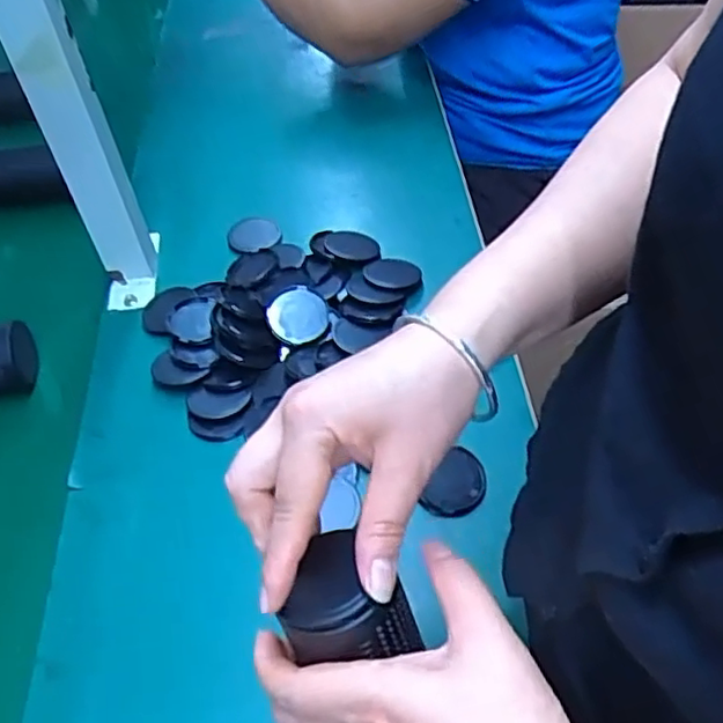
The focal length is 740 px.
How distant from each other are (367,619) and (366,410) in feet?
0.279

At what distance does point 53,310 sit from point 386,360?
0.730m

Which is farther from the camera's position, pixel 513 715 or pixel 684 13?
pixel 684 13

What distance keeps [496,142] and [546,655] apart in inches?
30.20

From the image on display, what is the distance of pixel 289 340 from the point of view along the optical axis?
602 mm

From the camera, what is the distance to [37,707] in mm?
458

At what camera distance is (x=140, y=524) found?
54.1 cm

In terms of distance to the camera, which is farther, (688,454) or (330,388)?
(330,388)

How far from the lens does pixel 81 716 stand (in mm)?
460

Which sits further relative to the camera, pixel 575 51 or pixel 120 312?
pixel 575 51

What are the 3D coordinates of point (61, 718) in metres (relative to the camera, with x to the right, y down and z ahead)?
(-0.179, 0.214, 0.457)

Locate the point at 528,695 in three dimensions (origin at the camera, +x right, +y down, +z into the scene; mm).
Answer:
(62, 124, 275)

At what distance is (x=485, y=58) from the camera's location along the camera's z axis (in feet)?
2.859

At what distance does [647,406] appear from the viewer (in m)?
0.253

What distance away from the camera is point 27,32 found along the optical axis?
19.65 inches

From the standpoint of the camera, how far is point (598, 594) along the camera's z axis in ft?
0.831

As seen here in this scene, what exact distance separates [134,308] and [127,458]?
160 millimetres

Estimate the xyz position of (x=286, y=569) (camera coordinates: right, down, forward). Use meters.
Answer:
(-0.030, 0.083, 0.301)

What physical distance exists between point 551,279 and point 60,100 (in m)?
0.402

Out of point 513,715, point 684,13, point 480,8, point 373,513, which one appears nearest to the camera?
point 513,715

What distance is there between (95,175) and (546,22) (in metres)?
0.572

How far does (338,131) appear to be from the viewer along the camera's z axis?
0.888m

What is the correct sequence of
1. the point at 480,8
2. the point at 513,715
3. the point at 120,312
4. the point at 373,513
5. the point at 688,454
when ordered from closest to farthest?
the point at 688,454 → the point at 513,715 → the point at 373,513 → the point at 120,312 → the point at 480,8
